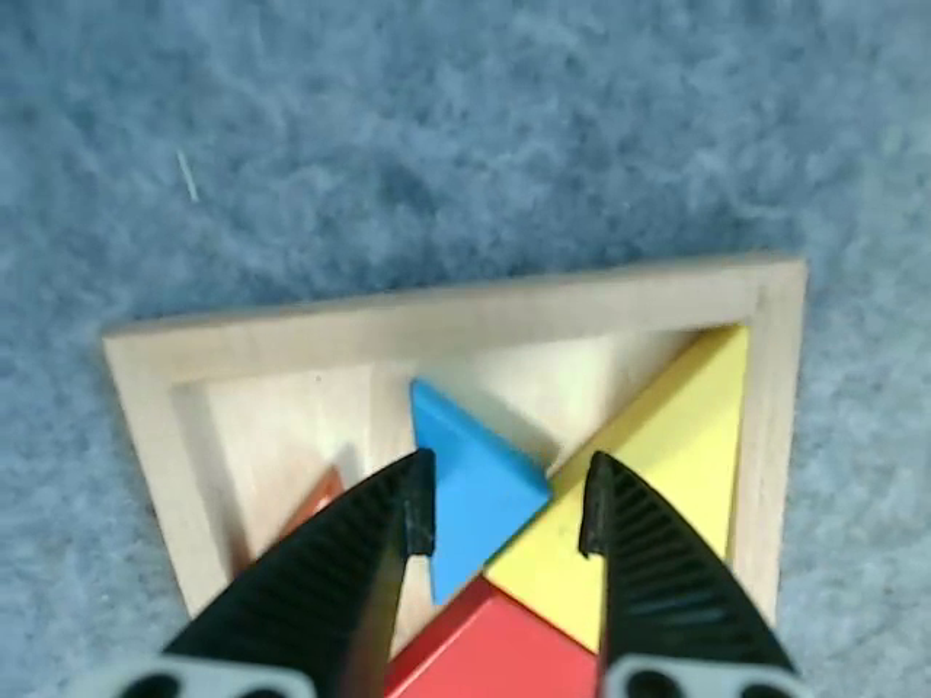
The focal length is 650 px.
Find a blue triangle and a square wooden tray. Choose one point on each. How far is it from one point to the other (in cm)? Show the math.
Blue triangle: at (492, 487), depth ≈ 11.8 cm
Square wooden tray: at (243, 403), depth ≈ 12.2 cm
Gap across the image ≈ 4.8 cm
Depth gap = 12.2 - 11.8 = 0.4 cm
Distance = √(gap across the image² + depth gap²) = √(4.8² + 0.4²) = 4.8 cm
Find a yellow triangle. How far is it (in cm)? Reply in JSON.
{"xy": [677, 432], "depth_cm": 12.2}
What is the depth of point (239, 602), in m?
0.08
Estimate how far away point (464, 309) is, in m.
0.11
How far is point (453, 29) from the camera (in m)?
0.10
